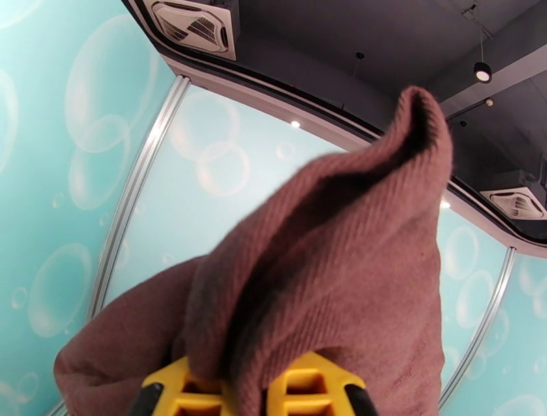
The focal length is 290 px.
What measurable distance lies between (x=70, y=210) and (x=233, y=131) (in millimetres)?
423

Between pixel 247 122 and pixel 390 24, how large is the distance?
2271mm

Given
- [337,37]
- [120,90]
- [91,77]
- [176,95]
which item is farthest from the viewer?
[337,37]

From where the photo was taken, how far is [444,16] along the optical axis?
1.50 meters

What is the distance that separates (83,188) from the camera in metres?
0.48

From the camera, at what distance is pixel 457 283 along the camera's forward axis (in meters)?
0.70

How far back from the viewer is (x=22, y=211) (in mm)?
322

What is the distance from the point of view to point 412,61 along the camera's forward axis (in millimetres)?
2283

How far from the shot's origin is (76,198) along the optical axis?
1.544 ft

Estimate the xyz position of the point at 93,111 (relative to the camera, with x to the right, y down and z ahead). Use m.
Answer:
(-0.286, -0.171, 0.415)

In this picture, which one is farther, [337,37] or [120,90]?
[337,37]

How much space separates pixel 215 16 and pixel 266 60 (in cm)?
116.6

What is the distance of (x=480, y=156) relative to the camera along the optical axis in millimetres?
2871

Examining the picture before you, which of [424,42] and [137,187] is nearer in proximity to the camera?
[137,187]

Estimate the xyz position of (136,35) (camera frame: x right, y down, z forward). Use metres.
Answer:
(-0.223, -0.319, 0.414)

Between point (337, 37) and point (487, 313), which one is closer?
point (487, 313)

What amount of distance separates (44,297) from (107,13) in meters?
0.54

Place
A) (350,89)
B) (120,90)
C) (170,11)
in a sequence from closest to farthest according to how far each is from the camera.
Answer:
(120,90)
(170,11)
(350,89)

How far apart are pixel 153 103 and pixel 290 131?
13.54 inches

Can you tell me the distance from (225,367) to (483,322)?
108.1 centimetres

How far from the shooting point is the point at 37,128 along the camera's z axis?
29.5 cm

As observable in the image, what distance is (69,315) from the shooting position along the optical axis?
561mm

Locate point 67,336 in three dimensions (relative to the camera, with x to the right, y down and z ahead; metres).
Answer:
(-0.496, 0.328, 0.560)
